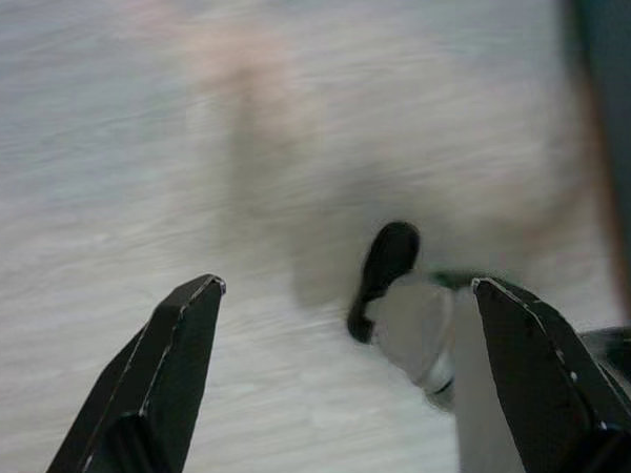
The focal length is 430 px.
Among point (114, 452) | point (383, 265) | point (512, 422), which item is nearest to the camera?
point (114, 452)

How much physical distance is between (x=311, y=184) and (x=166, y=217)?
218 mm

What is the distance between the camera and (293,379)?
0.644m

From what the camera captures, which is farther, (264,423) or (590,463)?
(264,423)

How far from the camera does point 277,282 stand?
2.089ft

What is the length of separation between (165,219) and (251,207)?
0.418 ft

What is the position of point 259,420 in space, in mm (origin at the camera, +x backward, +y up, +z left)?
(-648, -278, 85)

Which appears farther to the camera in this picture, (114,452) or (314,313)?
(314,313)

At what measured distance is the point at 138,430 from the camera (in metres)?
0.068

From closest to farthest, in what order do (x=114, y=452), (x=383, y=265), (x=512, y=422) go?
(x=114, y=452) < (x=512, y=422) < (x=383, y=265)

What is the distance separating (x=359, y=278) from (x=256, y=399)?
0.787 feet

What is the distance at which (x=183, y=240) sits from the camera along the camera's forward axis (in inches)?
24.91

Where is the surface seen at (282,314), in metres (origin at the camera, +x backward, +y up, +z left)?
(-0.637, -0.116, 0.049)

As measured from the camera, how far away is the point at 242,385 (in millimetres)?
643

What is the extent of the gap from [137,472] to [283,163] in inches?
22.59

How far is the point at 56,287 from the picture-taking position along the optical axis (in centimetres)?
63.4

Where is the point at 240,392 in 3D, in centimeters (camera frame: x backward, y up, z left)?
(-64.4, -23.3, 11.2)

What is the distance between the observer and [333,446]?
655 millimetres

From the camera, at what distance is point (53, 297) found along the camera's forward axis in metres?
0.635

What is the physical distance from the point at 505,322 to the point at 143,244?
61.1 centimetres

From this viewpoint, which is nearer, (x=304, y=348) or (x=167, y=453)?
(x=167, y=453)

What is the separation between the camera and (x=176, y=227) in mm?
632

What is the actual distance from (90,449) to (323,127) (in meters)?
0.590
